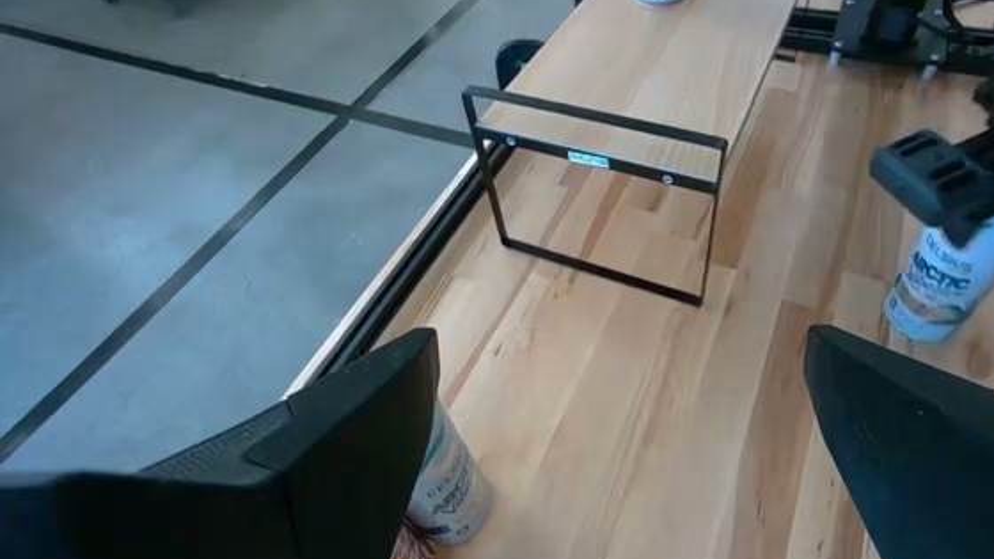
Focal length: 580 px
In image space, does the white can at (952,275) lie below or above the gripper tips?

above

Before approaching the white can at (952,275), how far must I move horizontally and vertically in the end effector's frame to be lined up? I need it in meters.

right 0.252, down 0.091

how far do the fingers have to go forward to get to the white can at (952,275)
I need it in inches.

10.7

